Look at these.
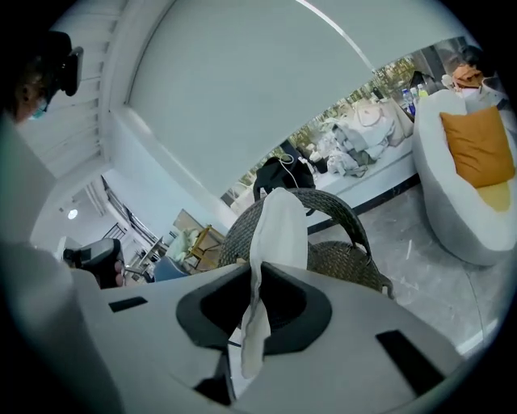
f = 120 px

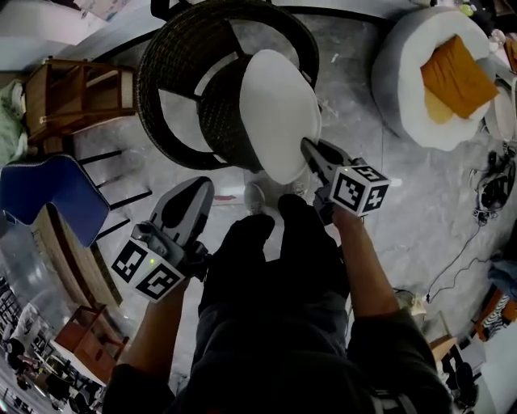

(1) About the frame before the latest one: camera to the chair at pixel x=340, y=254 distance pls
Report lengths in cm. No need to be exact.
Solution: 37 centimetres
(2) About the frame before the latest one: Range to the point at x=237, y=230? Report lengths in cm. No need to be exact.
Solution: 53 centimetres
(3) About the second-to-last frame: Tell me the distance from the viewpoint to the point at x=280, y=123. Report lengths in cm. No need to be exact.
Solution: 74 centimetres
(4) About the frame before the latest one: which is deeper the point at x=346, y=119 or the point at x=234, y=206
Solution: The point at x=234, y=206
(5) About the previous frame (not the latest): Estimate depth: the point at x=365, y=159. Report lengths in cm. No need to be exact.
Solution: 50 centimetres
